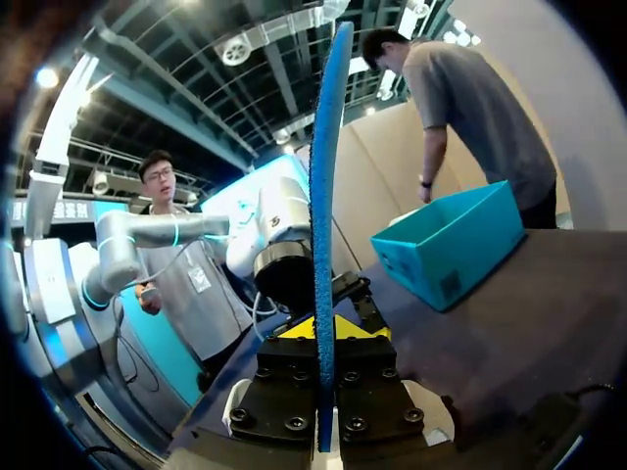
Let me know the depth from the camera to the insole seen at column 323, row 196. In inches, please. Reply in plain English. In this image, the depth of the insole seen at column 323, row 196 is roughly 2.7 in.
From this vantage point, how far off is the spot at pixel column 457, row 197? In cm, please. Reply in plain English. The range from the camera to the spot at pixel column 457, row 197 is 53.3 cm.
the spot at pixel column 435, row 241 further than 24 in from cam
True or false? False
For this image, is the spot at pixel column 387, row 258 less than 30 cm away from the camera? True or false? False
